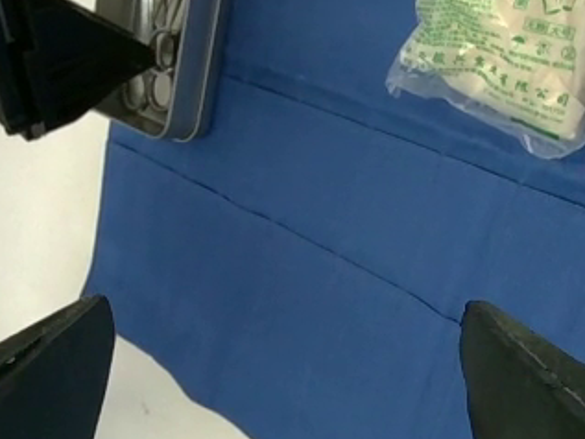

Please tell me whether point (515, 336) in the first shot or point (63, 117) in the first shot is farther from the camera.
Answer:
Point (63, 117) in the first shot.
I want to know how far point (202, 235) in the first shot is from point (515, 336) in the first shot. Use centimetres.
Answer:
Around 33.1 cm.
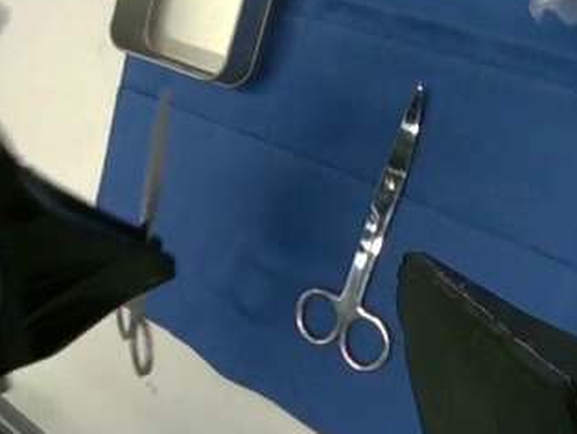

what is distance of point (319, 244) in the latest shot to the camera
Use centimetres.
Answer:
Around 36.4 cm.
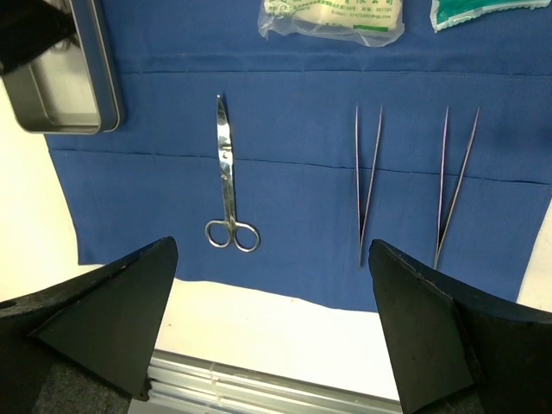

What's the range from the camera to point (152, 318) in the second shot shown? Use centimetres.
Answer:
Around 43.4 cm.
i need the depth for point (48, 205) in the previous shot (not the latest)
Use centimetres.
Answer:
Around 26.8 cm.
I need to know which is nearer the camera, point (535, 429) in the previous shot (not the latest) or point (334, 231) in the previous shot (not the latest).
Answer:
Point (535, 429) in the previous shot (not the latest).
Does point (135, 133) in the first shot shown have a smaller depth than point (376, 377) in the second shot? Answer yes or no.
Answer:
No.
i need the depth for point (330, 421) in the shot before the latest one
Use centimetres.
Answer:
Around 37.0 cm.
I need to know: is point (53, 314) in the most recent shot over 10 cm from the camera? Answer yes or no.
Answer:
No.
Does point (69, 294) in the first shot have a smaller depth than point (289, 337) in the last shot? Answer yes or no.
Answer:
No.
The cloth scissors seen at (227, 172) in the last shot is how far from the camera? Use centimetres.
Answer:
Around 28.1 cm.
